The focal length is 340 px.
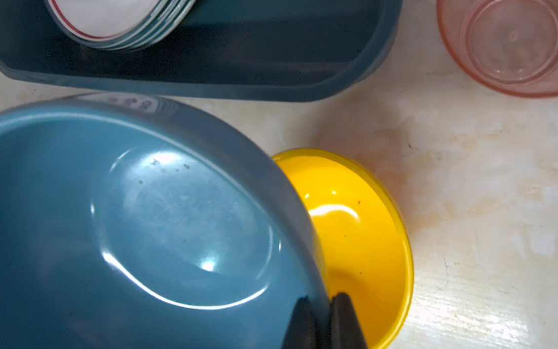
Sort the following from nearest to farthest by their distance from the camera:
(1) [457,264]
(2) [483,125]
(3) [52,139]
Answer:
(3) [52,139] → (2) [483,125] → (1) [457,264]

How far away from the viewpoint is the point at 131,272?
0.489 ft

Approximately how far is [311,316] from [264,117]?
0.19 metres

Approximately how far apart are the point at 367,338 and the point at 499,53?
16.8cm

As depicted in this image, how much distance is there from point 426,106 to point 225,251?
147 mm

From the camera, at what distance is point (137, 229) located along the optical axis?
143 mm

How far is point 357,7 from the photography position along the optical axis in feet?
0.70

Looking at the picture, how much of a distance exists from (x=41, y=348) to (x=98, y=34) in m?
0.23

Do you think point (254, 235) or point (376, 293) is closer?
point (254, 235)

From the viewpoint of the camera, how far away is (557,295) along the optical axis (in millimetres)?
185

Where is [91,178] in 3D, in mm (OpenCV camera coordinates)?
(-64, 0, 130)

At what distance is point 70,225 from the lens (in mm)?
137

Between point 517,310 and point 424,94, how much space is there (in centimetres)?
13.1

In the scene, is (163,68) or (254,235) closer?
(254,235)

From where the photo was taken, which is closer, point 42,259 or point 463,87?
point 42,259

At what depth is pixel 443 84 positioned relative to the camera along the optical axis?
0.20m

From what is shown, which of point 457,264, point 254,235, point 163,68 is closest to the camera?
point 254,235

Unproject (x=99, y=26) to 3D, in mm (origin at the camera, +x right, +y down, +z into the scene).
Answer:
(-147, -116, 290)

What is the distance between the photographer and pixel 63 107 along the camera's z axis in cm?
8.4

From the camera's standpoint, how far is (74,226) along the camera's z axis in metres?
0.14

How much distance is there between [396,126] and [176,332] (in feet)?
0.52

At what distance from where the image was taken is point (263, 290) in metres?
0.14

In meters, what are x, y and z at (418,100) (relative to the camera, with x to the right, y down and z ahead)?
(0.090, -0.045, 0.207)
